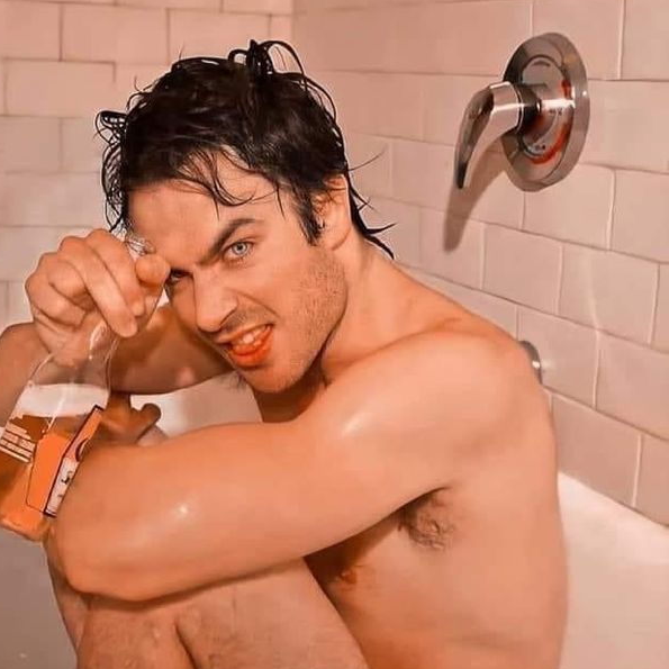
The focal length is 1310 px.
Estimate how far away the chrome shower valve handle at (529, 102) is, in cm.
138.9
